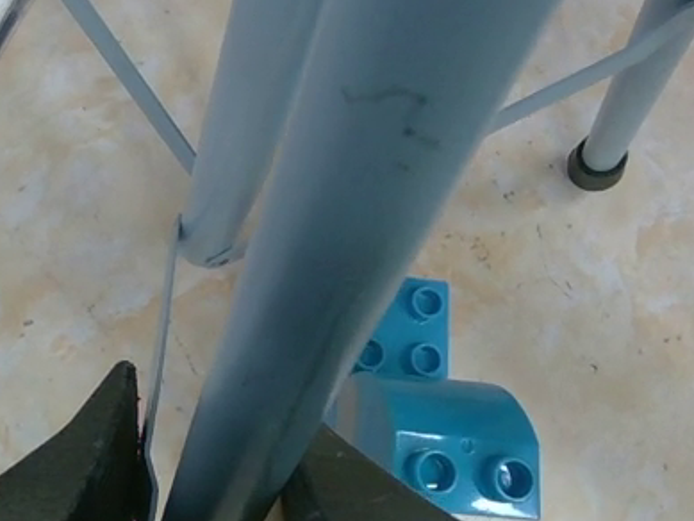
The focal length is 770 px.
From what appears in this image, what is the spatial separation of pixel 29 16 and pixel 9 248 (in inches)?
3.67

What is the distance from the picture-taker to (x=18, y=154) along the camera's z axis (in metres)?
0.266

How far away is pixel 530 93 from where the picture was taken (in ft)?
1.099

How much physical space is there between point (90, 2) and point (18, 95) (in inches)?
1.96

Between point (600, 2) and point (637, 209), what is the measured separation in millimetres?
94

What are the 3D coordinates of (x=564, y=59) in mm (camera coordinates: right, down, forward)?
(88, -83, 346)

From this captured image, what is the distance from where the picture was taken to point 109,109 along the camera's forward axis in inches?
11.06

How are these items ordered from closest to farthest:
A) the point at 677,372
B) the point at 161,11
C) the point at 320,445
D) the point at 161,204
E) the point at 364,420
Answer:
the point at 320,445 → the point at 364,420 → the point at 161,204 → the point at 161,11 → the point at 677,372

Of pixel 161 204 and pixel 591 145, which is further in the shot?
pixel 591 145

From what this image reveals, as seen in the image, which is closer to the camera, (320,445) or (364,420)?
(320,445)

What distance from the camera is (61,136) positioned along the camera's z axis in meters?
0.273

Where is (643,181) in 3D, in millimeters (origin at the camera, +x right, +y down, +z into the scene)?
(117, -32, 340)

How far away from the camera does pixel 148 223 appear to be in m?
0.274

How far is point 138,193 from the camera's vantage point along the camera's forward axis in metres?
0.275

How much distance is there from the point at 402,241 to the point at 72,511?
0.044 metres

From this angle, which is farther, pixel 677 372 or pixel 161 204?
pixel 677 372

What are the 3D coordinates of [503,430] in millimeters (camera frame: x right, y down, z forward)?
(32, 36, 169)

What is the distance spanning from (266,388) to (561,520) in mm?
244

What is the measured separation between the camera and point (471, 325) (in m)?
0.301

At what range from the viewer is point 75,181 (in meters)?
0.270

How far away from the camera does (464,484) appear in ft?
0.532

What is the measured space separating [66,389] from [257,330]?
0.203 metres

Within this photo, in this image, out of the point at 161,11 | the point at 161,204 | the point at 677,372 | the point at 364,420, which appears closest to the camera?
the point at 364,420
